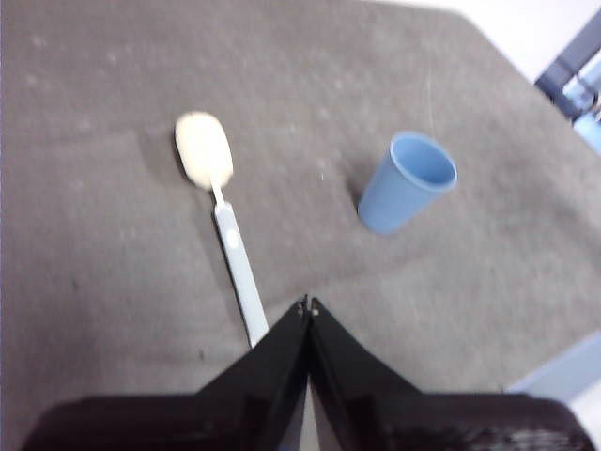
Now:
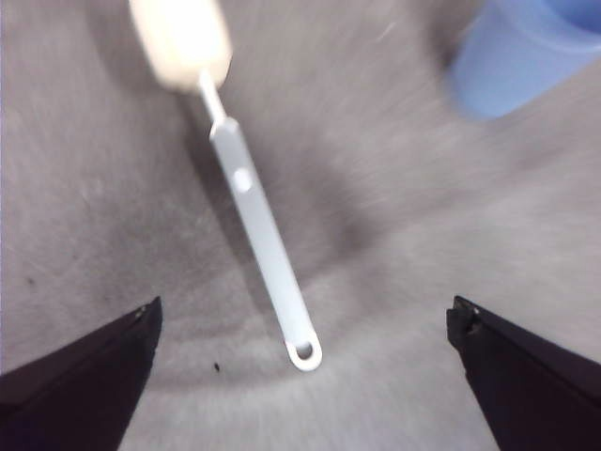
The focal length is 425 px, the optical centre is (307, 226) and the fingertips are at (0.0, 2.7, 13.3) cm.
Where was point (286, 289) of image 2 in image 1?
[254, 305]
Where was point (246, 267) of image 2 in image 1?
[226, 295]
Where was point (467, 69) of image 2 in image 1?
[368, 201]
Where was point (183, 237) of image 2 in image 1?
[186, 271]
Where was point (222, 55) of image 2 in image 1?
[229, 169]
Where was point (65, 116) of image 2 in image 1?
[115, 189]
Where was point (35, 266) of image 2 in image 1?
[80, 275]
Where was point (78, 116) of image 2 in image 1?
[124, 191]
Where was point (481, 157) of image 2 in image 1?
[376, 251]
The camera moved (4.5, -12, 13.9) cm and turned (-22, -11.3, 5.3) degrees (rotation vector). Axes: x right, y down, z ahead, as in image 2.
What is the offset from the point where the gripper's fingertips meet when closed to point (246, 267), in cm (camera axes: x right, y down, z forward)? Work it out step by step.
Same point in image 1: (226, 295)
Lens distortion: small
With the camera's turn undone = (226, 295) rotated by (22, 11.3, -5.3) degrees = (310, 133)
Parallax in y = 133 − 267 = -134 px
Pixels from centre = 133 − 226 = -93 px
Depth = (focal length × move down − pixels from centre × move ahead) / parallax = (425 × (-12) − (-93) × 13.9) / (-134) = (-5100 − (-1292.7)) / (-134) = -3807.3 / (-134) = 28.4 cm
Right of the camera = (x − centre x) × depth / focal length = (246 − 307) × 28.4 / 425 = -4.1 cm
Down from the camera = (y − centre y) × depth / focal length = (267 − 226) × 28.4 / 425 = 2.7 cm
Offset = (right, down, depth) − fingertips = (-4.1, 2.7, 28.4) − (0.0, 2.7, 13.3) = (-4.1, 0.0, 15.1) cm
Would the fingertips close on that exact spot? no
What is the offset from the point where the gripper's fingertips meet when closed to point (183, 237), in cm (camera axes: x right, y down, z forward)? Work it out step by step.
Same point in image 1: (186, 271)
Lens distortion: small
With the camera's turn undone = (186, 271) rotated by (22, 11.3, -5.3) degrees = (268, 113)
Parallax in y = 113 − 237 = -124 px
Pixels from centre = 113 − 226 = -113 px
Depth = (focal length × move down − pixels from centre × move ahead) / parallax = (425 × (-12) − (-113) × 13.9) / (-124) = (-5100 − (-1570.7)) / (-124) = -3529.3 / (-124) = 28.5 cm
Right of the camera = (x − centre x) × depth / focal length = (183 − 307) × 28.5 / 425 = -8.3 cm
Down from the camera = (y − centre y) × depth / focal length = (237 − 226) × 28.5 / 425 = 0.7 cm
Offset = (right, down, depth) − fingertips = (-8.3, 0.7, 28.5) − (0.0, 2.7, 13.3) = (-8.3, -2.0, 15.2) cm
Would the fingertips close on that exact spot? no
